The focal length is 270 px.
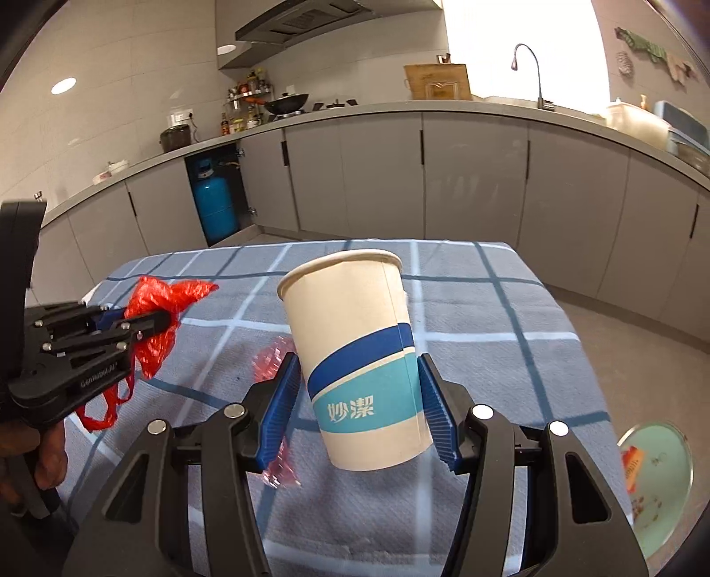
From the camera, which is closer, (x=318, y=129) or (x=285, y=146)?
(x=318, y=129)

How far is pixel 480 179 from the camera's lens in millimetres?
928

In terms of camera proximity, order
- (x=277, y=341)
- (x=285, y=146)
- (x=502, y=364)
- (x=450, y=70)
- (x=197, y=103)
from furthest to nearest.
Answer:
(x=197, y=103) > (x=285, y=146) > (x=450, y=70) > (x=277, y=341) > (x=502, y=364)

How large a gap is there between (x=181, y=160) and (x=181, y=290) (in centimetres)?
160.5

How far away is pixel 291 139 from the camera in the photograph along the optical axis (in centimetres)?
132.8

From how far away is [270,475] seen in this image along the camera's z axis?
0.157 metres

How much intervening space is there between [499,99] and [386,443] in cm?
164.7

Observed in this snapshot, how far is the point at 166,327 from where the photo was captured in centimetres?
17.3

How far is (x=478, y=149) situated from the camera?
865 mm

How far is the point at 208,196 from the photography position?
159.5cm

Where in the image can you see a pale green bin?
(657, 480)

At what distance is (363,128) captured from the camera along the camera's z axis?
1081mm

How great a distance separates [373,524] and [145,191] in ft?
5.621

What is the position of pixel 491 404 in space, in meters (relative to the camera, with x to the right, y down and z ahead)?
(0.110, 0.091, 0.189)

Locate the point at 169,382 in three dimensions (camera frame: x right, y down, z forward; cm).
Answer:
(-19.8, 9.7, 23.0)

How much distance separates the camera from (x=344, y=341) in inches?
3.91

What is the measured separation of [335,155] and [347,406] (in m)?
1.356

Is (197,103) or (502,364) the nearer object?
(502,364)
